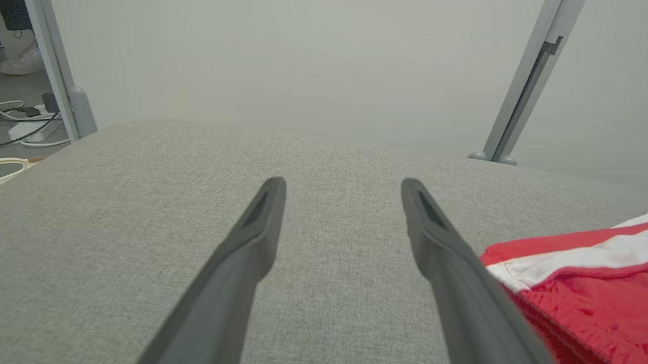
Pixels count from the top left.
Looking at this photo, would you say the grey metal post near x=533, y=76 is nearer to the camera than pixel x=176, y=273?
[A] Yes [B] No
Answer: B
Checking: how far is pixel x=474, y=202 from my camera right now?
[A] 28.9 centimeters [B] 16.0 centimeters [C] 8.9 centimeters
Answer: A
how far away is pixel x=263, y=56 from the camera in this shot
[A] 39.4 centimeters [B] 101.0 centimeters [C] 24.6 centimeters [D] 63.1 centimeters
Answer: D
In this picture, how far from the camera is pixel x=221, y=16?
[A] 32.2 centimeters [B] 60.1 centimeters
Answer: B
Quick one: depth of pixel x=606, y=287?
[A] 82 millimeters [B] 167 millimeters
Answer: B
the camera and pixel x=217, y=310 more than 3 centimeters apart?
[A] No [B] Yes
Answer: B
